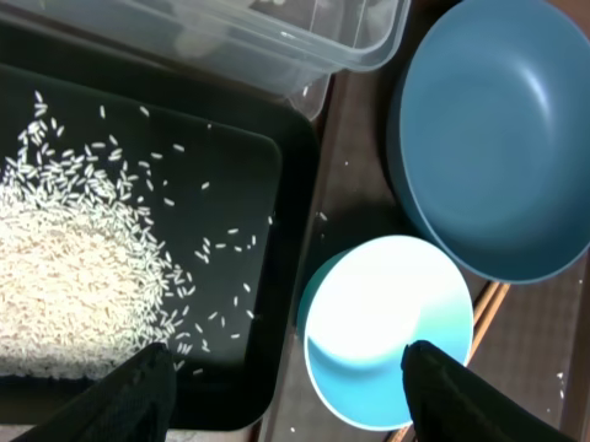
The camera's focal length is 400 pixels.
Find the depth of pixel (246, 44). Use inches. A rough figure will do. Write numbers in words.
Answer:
seven inches
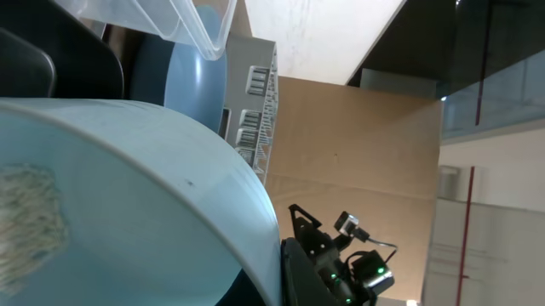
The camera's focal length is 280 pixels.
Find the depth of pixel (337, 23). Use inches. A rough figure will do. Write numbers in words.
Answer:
twenty-eight inches
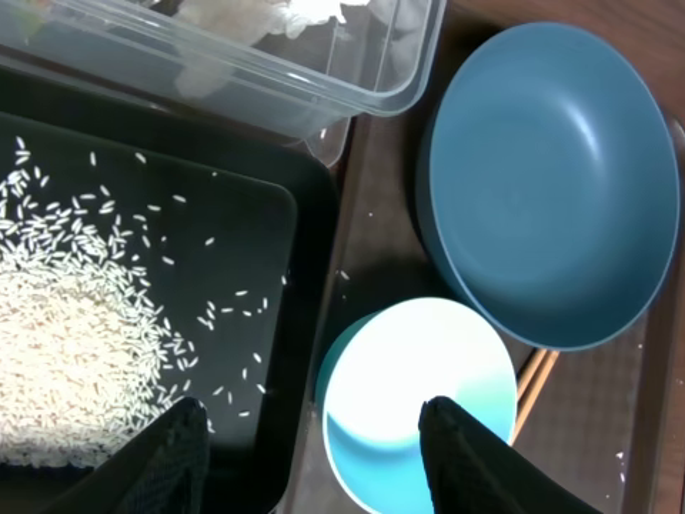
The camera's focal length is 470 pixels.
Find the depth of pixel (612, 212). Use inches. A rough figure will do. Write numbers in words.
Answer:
fourteen inches
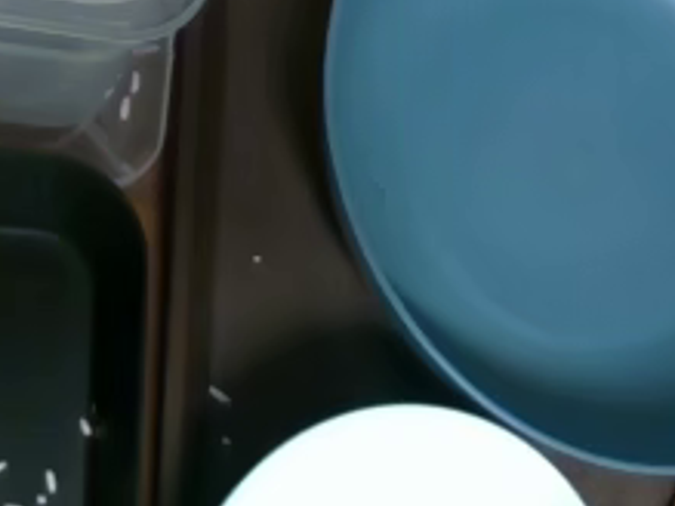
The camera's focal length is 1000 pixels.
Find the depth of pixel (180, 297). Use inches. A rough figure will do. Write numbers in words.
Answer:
eleven inches
